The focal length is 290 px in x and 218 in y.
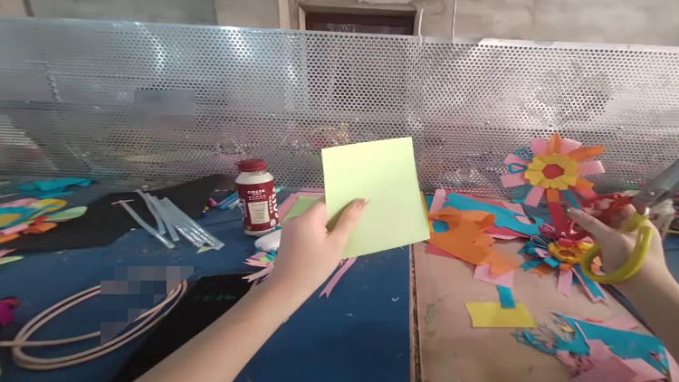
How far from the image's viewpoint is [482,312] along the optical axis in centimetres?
35.4

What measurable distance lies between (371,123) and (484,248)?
43.8 centimetres

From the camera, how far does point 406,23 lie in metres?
2.11

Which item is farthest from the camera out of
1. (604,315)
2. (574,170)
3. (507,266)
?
(507,266)

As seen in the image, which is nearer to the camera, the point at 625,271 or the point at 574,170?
the point at 625,271

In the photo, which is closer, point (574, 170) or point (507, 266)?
point (574, 170)

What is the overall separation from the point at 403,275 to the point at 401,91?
0.50 metres

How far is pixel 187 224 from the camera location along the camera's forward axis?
2.050ft

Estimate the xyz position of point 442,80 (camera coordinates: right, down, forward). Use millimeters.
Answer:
(226, -328, 567)

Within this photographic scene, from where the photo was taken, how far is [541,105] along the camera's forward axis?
54.2cm

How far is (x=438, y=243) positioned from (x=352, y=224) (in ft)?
0.89

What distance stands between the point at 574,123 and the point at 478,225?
413 mm

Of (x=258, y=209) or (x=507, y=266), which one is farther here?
(x=258, y=209)

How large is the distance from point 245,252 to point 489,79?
64.5 cm

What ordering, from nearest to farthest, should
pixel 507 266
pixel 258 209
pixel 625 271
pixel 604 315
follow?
pixel 625 271 → pixel 604 315 → pixel 507 266 → pixel 258 209

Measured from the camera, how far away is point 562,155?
10.76 inches

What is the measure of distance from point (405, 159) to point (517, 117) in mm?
470

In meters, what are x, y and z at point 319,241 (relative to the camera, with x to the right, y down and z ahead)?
(-0.014, 0.056, 0.275)

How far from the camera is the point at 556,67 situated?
48.9 cm

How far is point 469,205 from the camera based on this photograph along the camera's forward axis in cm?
61.8

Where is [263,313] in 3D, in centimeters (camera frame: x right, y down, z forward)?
(-5.5, 12.5, 27.2)

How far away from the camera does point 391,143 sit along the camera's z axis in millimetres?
283

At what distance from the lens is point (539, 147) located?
0.29 meters
